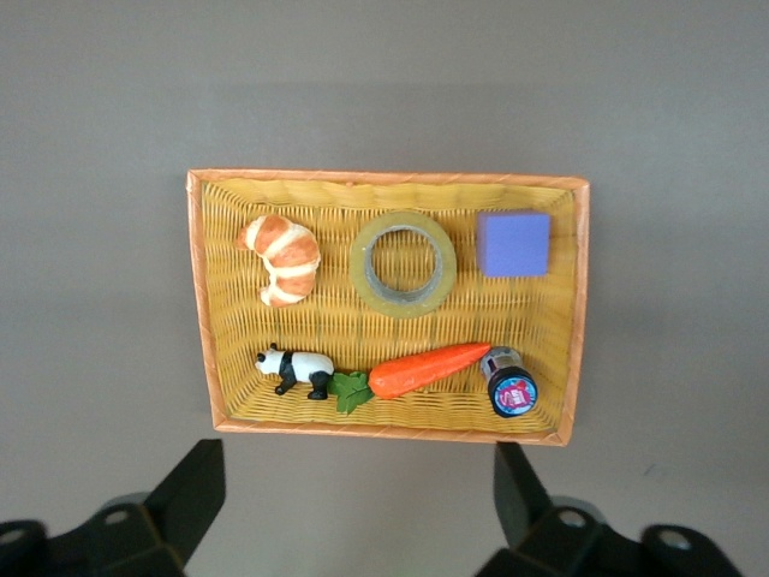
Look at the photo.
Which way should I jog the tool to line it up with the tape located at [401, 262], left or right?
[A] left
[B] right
B
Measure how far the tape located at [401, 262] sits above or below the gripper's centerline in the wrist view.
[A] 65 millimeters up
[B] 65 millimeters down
A
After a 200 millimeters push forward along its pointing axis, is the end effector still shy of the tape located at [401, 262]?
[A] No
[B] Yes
B
